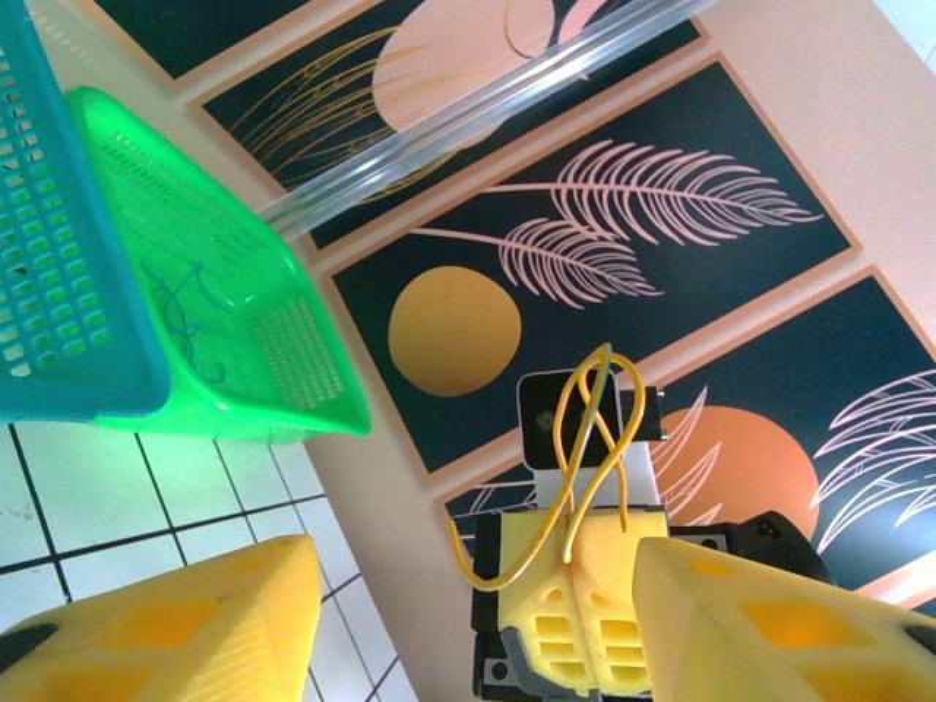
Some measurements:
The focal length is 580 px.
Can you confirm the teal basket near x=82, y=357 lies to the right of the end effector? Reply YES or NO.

NO

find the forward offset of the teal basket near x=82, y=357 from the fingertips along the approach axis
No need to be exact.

19 cm

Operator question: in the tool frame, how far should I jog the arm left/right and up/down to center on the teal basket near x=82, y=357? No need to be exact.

left by 19 cm; down by 6 cm

